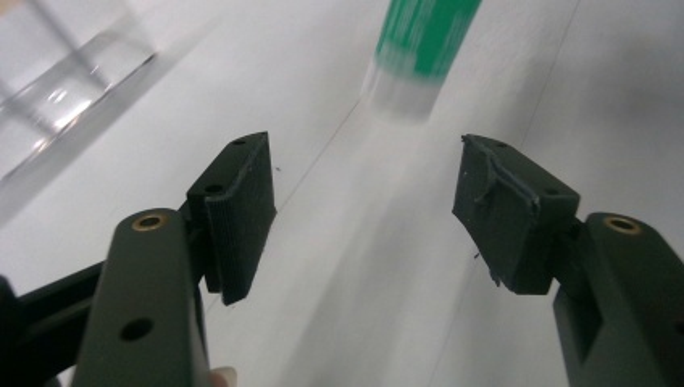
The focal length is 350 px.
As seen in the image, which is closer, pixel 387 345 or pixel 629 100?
pixel 387 345

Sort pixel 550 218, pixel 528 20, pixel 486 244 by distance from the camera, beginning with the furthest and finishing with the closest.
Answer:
pixel 528 20 > pixel 486 244 > pixel 550 218

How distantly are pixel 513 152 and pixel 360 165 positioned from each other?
93 millimetres

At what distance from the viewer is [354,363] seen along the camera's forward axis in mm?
134

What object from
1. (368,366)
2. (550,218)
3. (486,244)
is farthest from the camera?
(368,366)

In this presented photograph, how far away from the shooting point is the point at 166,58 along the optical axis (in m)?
0.235

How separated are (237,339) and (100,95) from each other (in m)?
0.178

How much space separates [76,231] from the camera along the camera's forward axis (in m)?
0.171

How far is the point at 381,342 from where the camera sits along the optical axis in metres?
0.137

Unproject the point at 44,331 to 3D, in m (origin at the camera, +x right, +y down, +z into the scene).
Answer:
(-0.053, 0.025, 0.062)

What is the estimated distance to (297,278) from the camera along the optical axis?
15.3 cm

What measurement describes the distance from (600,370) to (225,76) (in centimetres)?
22.7

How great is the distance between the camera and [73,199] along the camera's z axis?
18.1 cm

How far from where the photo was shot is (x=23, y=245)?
169mm

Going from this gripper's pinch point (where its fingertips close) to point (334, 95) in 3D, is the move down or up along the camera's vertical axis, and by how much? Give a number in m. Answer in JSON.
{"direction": "up", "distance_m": 0.053}

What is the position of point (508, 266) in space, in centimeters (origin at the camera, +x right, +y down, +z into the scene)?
(4.1, 1.8, 8.6)

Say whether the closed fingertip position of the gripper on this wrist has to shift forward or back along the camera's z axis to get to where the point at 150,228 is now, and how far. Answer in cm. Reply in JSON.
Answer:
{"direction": "back", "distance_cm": 3.4}

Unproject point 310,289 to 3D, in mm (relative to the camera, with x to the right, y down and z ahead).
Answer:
(-14, 41, 150)

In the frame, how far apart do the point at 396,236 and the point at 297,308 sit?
0.054 metres

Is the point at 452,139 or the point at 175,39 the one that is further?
the point at 175,39

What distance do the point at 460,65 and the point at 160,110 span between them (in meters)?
0.185

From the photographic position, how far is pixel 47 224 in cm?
17.4

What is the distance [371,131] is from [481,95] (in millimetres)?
69

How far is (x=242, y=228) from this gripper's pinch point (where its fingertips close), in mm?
39

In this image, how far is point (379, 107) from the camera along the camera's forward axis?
200mm

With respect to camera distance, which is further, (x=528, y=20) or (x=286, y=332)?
(x=528, y=20)

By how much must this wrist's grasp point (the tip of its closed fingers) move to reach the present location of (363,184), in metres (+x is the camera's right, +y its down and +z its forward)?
(0.006, 0.000, 0.068)
